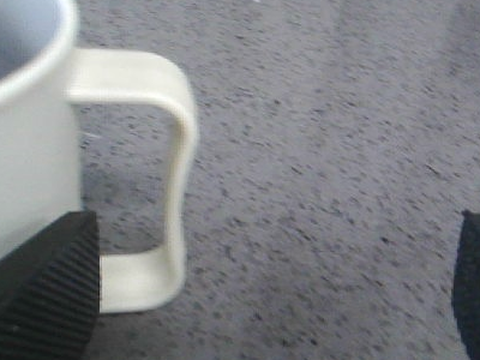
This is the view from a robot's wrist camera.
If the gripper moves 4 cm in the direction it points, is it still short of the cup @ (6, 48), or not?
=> yes
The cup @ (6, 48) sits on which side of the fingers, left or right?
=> left
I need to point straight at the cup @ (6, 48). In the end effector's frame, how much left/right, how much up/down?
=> left 7.2 cm and up 3.3 cm
